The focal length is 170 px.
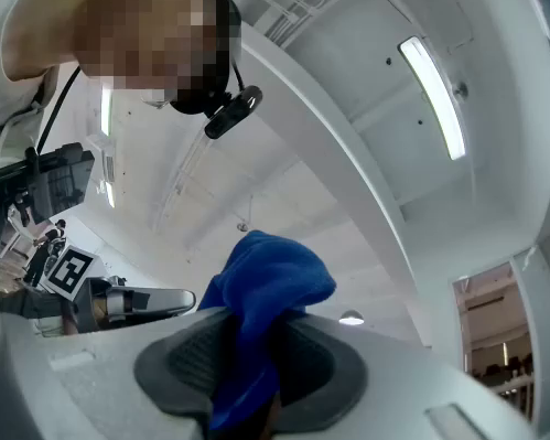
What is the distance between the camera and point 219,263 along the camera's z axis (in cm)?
492.5

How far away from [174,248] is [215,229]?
91.92 inches

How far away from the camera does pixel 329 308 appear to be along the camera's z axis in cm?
469.2

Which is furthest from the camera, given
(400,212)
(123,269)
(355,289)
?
(123,269)

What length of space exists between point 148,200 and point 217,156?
2.641m

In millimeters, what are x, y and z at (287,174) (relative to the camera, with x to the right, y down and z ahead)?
(199, -719, 2616)

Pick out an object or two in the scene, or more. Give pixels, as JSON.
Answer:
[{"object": "blue cloth", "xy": [259, 308]}]

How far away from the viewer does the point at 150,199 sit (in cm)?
357.7

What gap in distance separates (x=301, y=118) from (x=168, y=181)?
3.387m

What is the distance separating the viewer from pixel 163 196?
343.4 cm

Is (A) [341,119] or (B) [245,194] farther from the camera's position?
(B) [245,194]

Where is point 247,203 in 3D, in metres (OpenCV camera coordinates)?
(-0.533, -0.325, 3.194)

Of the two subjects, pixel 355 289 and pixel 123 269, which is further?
pixel 123 269

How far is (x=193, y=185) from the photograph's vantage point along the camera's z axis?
10.066 ft

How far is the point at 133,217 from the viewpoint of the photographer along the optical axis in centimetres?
430.1

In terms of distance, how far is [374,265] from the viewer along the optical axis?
3481 millimetres

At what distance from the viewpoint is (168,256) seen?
494.6 cm

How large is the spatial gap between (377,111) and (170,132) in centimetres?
307.2
